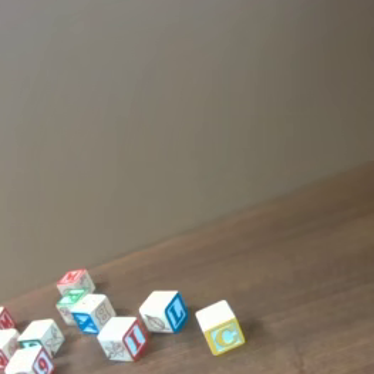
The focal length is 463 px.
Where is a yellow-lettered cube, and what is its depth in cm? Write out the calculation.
Location: (219, 327)
Edges: (210, 305), (230, 348)
Apparent size = sqrt((230 - 210)^2 + (348 - 305)^2) = 47 px
Real size: about 4.0 cm
Depth = focal length * real size / apparent size = 463 * 4.0 / 47 = 39.4 cm
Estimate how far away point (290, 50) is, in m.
0.559
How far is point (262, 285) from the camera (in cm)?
45.9
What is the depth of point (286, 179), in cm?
62.6
